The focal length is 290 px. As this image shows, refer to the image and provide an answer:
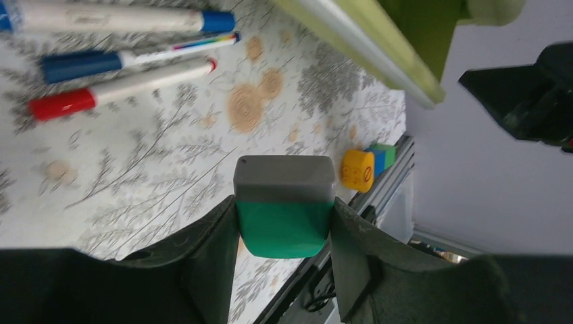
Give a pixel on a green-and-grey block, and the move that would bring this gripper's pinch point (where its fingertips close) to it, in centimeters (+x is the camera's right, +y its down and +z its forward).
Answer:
(284, 229), offset (0.0, 1.0, -1.8)

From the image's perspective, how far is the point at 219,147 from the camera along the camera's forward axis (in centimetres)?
26.2

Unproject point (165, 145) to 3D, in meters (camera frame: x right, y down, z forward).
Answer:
(-0.094, -0.015, 0.224)

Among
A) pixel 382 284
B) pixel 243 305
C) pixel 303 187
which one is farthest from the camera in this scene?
pixel 243 305

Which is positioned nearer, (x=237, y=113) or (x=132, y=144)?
(x=132, y=144)

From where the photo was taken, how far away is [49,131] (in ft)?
0.55

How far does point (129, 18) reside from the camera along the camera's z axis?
0.18 m

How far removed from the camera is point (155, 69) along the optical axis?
0.661 ft

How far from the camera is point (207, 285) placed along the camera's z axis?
7.9 centimetres

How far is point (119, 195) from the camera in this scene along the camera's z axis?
8.06 inches

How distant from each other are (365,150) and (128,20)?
381mm

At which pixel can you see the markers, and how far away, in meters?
(121, 61), 0.181 meters

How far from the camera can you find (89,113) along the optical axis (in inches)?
7.13

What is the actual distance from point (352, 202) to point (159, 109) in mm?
360

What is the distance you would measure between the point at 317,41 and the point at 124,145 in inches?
9.37

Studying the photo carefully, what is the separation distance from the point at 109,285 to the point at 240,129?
0.24 meters

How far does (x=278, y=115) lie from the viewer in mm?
312

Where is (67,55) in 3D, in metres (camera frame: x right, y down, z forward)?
(-0.127, -0.063, 0.165)

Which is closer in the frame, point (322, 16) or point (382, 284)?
point (382, 284)
